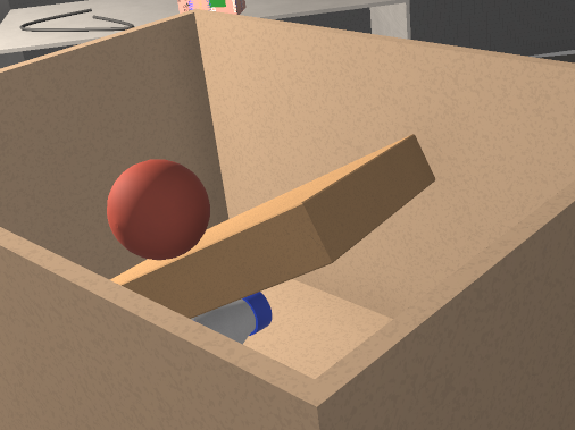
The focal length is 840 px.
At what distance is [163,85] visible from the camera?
653 mm

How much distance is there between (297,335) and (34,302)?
1.060ft

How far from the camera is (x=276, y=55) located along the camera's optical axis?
0.612 meters

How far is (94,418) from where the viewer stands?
0.340 metres

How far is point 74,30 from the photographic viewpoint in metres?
1.381

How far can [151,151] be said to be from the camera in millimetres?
660

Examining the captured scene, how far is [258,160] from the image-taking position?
676 millimetres

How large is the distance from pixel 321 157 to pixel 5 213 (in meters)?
0.224

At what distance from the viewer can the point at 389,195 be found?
1.516ft

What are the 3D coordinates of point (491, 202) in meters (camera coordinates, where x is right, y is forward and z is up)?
(0.130, 0.526, 0.008)

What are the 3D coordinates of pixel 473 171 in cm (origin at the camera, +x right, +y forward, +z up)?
(11.8, 52.6, 2.8)

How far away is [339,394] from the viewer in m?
0.230

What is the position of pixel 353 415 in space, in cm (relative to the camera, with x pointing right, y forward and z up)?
(1.9, 23.8, -5.8)

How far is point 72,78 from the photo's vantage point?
0.596 metres
